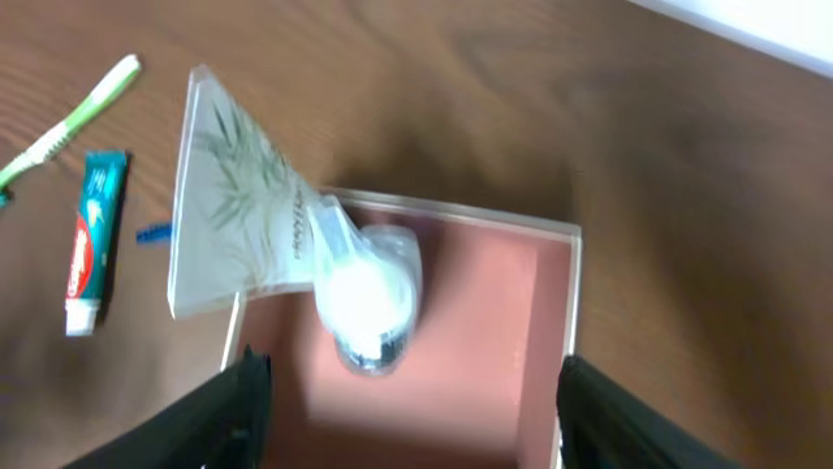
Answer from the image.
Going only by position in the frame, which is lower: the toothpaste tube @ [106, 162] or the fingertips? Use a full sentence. The fingertips are lower in the frame.
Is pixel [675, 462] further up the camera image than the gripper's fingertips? No.
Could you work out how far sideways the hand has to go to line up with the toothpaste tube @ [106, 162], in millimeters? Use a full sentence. The lateral move that lines the hand up with the toothpaste tube @ [106, 162] is 253 millimeters to the left.
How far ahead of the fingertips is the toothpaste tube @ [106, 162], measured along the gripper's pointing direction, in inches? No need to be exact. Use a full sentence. Along where the gripper points, the separation between its tips and the toothpaste tube @ [106, 162] is 10 inches.
